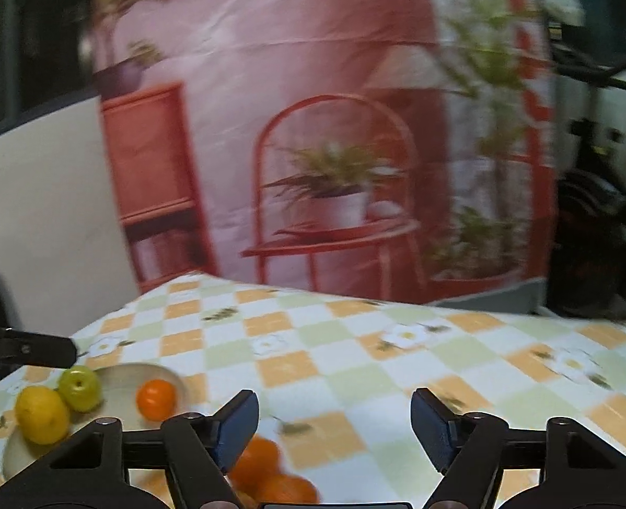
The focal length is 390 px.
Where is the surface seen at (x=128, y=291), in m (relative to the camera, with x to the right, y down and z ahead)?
(-0.610, 0.106, 1.186)

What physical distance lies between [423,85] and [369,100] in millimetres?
159

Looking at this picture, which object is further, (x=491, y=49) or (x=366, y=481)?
(x=491, y=49)

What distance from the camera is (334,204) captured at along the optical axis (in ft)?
3.160

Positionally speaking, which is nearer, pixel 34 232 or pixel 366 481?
pixel 366 481

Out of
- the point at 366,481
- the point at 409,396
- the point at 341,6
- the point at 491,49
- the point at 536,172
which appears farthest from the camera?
the point at 536,172

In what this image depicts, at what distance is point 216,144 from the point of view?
861 mm

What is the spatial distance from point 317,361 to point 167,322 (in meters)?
0.253

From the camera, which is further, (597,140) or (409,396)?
(597,140)

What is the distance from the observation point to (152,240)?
0.880 m

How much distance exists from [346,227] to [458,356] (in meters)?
0.654

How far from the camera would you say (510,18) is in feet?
2.969

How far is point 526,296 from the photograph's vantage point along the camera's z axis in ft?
3.841

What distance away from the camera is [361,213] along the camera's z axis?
3.227 ft

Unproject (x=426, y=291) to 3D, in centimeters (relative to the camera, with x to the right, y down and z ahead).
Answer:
(32.5, 10.2, 108.3)

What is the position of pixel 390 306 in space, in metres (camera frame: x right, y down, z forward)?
(0.097, 0.065, 0.485)

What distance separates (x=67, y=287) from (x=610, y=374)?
4.650 feet

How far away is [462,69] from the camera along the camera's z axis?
0.930m

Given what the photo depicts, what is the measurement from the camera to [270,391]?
1.128 ft

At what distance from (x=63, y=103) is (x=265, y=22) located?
0.730 m

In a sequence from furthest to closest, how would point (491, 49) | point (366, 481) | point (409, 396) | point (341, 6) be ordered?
point (491, 49) > point (341, 6) > point (409, 396) > point (366, 481)

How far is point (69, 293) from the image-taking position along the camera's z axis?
1.150 metres

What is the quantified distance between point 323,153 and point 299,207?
0.471ft
